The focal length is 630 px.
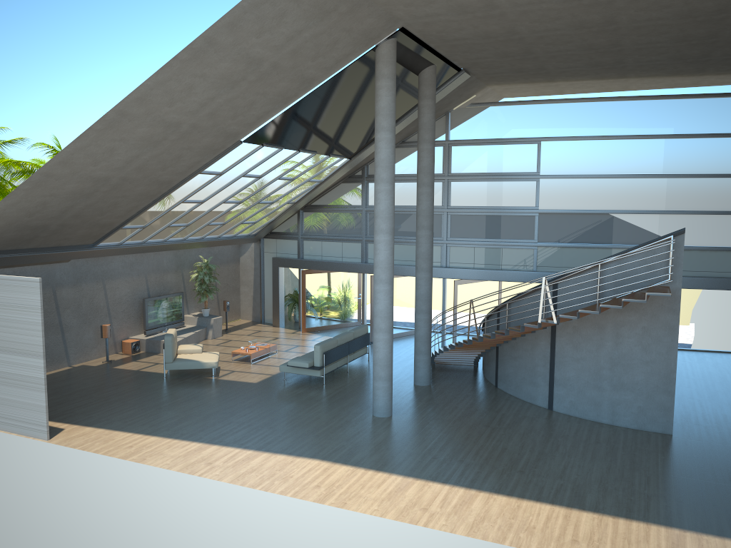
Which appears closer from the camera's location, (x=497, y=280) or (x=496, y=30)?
(x=496, y=30)

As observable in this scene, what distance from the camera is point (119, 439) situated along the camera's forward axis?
1077cm

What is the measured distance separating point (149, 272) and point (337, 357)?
263 inches

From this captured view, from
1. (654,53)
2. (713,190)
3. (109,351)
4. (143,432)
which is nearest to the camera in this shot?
(143,432)

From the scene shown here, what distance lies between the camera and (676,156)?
15.6 meters

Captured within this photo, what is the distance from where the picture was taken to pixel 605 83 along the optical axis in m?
16.1

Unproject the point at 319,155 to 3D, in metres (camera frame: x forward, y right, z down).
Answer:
(15.70, -1.14, -2.93)

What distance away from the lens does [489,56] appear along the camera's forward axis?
1330 cm

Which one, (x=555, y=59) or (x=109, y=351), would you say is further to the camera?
(x=109, y=351)

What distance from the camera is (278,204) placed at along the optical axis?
59.8 ft

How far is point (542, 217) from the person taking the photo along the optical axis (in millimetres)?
16660

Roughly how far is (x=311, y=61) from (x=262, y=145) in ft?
9.84

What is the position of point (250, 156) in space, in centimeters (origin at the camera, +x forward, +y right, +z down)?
(1363, -247, -253)

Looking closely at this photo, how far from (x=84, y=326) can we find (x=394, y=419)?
28.6 ft

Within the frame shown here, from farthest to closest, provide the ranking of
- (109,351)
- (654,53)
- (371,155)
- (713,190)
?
(371,155) → (109,351) → (713,190) → (654,53)

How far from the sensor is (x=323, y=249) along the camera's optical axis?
19631 millimetres

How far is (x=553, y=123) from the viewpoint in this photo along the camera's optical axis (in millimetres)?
16357

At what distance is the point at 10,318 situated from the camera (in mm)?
10758

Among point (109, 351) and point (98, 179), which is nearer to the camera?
point (98, 179)

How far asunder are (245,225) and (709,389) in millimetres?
12781

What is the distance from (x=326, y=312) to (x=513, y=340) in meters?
8.40

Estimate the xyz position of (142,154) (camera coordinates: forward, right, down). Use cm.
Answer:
(1124, -396, -212)

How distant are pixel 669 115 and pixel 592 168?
2.16m
